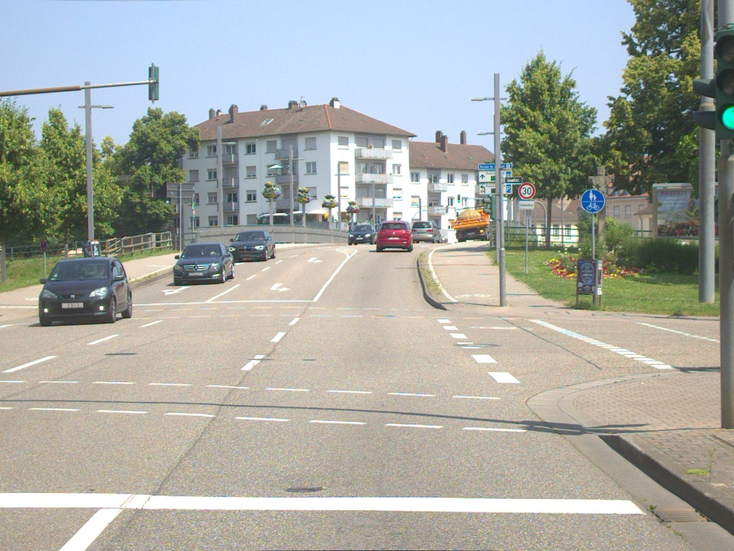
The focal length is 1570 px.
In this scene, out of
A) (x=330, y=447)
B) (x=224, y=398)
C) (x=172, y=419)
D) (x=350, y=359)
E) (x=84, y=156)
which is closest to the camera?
(x=330, y=447)

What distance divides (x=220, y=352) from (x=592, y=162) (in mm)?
52381

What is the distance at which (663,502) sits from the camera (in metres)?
9.85

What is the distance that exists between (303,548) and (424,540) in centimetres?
71

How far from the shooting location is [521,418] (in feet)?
48.2

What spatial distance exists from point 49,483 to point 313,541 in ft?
8.68

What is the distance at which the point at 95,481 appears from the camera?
33.7 ft

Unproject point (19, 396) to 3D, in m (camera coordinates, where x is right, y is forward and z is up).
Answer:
(-3.62, 16.35, -1.24)

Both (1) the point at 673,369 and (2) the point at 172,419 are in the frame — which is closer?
(2) the point at 172,419

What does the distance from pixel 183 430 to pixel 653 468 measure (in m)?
4.11

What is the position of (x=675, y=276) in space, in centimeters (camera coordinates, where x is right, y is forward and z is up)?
(1097, 5587, -3)

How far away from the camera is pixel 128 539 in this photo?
27.3 feet

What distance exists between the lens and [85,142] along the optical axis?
71.3 m

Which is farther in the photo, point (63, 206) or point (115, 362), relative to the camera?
point (63, 206)

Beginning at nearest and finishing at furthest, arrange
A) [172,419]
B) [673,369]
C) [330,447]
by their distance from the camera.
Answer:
[330,447], [172,419], [673,369]

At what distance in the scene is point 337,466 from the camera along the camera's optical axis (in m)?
11.2

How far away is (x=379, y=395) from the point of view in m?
16.8

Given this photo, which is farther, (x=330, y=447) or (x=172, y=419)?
(x=172, y=419)

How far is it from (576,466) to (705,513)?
1.95 m

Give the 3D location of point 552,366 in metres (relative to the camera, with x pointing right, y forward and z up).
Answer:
(2.47, 20.99, -1.21)

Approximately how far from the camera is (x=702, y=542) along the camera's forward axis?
856 cm

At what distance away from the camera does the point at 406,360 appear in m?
21.7

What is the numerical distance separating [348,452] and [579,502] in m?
2.62
